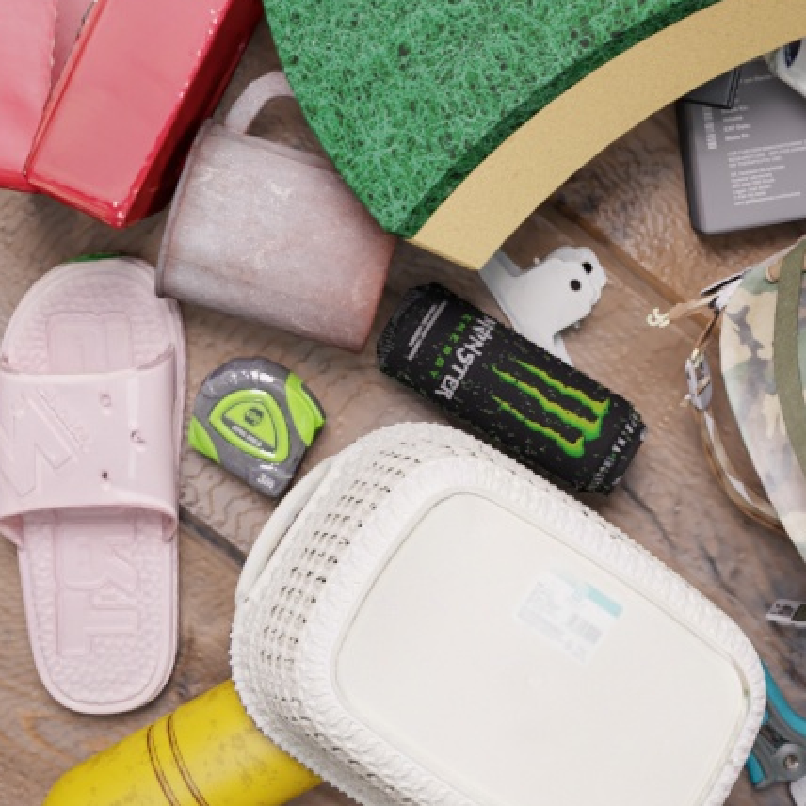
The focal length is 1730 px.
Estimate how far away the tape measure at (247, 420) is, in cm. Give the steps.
Endpoints: (201, 383), (307, 453)
True size ≈ 6.4 cm
Size in the image = sqrt((307 - 201)^2 + (453 - 383)^2) = 127 px
Depth = focal length * true size / size in the image = 1730 * 6.4 / 127 = 87.2 cm
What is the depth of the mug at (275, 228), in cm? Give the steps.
Endpoints: (279, 71), (210, 309)
True size ≈ 12.0 cm
Size in the image = sqrt((279 - 210)^2 + (309 - 71)^2) = 248 px
Depth = focal length * true size / size in the image = 1730 * 12.0 / 248 = 83.7 cm
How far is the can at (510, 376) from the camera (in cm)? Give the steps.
Endpoints: (389, 318), (630, 467)
True size ≈ 14.1 cm
Size in the image = sqrt((630 - 389)^2 + (467 - 318)^2) = 283 px
Depth = focal length * true size / size in the image = 1730 * 14.1 / 283 = 86.2 cm
